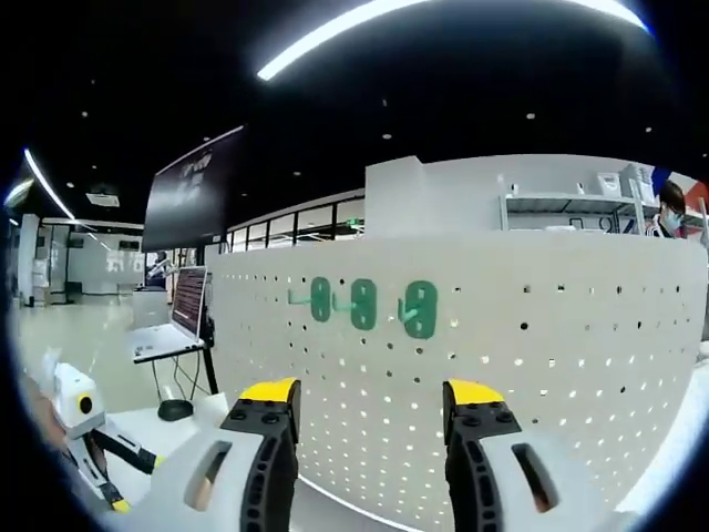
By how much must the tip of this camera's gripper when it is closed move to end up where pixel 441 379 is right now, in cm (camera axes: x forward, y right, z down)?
(3.5, 4.6, 2.8)

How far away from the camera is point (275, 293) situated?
0.272 meters

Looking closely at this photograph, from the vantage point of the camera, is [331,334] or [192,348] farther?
[192,348]

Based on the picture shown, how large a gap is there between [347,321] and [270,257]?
5.47 inches

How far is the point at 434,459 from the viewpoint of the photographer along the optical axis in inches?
6.26

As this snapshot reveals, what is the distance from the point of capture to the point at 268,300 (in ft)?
0.920

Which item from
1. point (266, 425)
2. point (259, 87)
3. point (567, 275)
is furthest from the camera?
point (259, 87)

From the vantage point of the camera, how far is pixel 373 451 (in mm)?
194

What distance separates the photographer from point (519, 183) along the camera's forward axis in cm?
209.2

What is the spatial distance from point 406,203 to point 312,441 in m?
2.720

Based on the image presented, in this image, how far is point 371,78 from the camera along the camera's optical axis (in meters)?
1.650

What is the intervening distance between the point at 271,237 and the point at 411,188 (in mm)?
3361

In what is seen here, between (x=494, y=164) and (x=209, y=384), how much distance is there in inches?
123.02

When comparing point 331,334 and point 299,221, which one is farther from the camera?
point 299,221

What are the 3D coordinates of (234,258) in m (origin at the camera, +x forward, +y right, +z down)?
(0.341, -0.219, -0.023)

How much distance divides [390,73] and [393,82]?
0.123 meters

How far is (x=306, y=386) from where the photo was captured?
0.243 metres

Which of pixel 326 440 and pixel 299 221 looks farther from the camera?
pixel 299 221

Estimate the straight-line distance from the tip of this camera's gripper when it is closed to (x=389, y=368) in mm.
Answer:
66

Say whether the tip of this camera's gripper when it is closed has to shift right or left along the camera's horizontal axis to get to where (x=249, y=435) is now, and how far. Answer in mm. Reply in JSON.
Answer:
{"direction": "left", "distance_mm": 47}

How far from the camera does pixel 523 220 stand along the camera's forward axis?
201.8cm

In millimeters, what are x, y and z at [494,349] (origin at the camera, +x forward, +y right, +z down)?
(143, 90, 55)

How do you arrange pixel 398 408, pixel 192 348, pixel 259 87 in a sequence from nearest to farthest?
pixel 398 408 < pixel 192 348 < pixel 259 87

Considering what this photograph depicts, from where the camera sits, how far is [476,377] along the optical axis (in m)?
0.148

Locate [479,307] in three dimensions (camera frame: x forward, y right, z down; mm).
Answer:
(151, 78, 24)

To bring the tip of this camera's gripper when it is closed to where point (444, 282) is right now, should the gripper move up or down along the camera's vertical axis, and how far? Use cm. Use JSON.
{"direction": "up", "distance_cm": 4.9}
